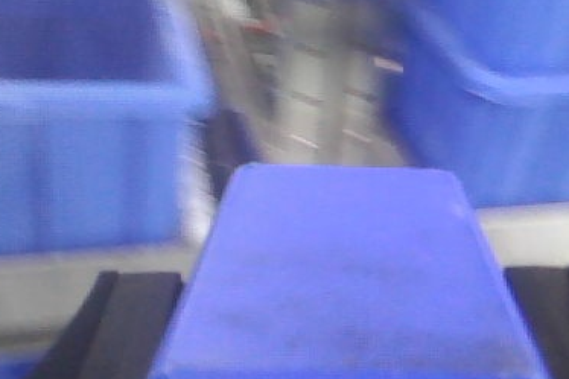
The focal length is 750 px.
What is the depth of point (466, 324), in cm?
8.8
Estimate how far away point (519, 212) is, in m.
0.721
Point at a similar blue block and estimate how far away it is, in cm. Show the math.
Pixel: (343, 309)
Edge pixels: (166, 334), (530, 334)
Apparent size = 530 − 166 = 364 px
Actual size ≈ 4.1 cm
Distance = focal length × actual size / apparent size = 750 × 4.1 / 364 = 8.4 cm
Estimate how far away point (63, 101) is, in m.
0.511
